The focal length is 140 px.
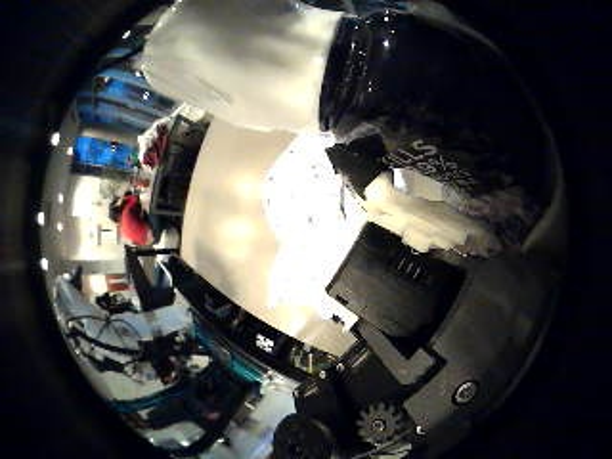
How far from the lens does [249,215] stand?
0.349 meters

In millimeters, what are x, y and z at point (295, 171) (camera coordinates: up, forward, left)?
(89, 224, 16)

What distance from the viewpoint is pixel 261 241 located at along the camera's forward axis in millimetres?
331

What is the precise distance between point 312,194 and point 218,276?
1.219 feet

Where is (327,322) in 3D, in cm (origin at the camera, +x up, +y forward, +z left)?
(-20.0, 26.4, -4.7)

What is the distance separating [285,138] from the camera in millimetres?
329

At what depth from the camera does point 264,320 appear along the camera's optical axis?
321 mm

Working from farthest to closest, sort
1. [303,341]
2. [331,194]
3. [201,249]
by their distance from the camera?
[201,249] > [303,341] > [331,194]

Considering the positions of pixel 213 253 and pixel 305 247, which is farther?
pixel 213 253

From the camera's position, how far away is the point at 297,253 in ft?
0.855

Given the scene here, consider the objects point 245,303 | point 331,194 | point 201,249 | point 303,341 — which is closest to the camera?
point 331,194

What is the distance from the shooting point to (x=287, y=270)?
0.907 feet

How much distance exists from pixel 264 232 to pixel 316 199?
0.514ft

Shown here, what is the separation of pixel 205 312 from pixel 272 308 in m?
0.284

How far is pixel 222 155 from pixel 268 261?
38.2cm

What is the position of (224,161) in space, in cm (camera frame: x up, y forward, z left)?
(20.9, 40.7, 26.1)

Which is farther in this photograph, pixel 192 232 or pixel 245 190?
pixel 192 232

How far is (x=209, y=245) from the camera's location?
0.405 metres

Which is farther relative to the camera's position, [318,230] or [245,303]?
[245,303]

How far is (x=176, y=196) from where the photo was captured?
161.4 cm

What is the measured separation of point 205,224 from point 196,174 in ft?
0.778

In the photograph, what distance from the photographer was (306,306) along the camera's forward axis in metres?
0.281

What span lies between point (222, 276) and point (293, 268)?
251 mm
